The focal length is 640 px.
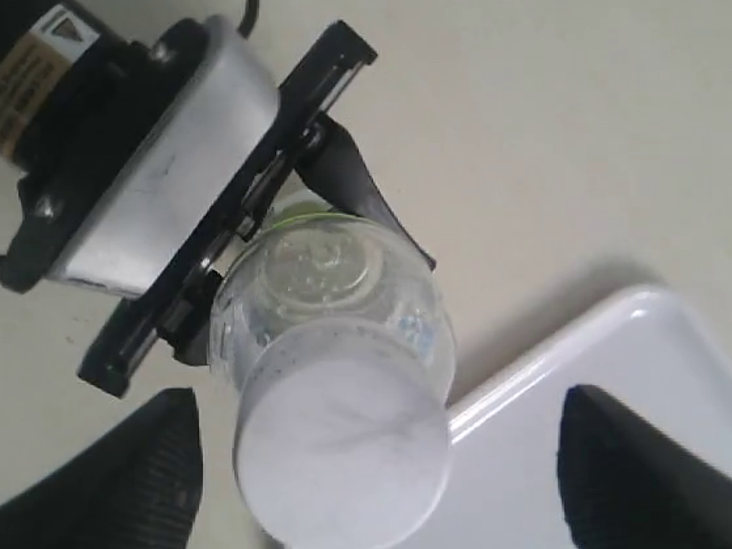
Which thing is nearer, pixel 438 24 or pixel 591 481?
pixel 591 481

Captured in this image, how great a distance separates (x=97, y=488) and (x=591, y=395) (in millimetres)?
78

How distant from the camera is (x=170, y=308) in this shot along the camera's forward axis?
243 mm

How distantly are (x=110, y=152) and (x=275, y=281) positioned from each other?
49mm

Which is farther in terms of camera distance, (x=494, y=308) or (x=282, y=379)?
(x=494, y=308)

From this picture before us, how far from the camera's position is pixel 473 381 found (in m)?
0.346

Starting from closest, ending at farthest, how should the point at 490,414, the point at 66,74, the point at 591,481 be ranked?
the point at 591,481
the point at 66,74
the point at 490,414

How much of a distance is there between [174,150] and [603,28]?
0.298 metres

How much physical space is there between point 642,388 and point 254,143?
0.904 feet

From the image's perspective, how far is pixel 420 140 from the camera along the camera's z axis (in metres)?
0.351

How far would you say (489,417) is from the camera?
345mm

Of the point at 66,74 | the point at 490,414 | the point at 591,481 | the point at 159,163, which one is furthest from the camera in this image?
the point at 490,414

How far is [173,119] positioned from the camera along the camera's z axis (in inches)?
5.81

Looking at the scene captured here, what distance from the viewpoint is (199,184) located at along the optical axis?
0.518 feet

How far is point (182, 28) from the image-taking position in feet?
0.508

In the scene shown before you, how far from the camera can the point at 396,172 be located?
0.349 metres

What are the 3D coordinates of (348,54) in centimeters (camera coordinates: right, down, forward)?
(-0.6, -7.9, 23.0)

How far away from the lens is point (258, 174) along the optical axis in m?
0.220

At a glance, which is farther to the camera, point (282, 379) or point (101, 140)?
point (101, 140)

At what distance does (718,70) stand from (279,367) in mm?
361

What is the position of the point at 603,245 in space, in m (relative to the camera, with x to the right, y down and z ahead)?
(0.131, -0.016, 0.355)

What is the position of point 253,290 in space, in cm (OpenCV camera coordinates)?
(-2.9, 0.4, 16.5)
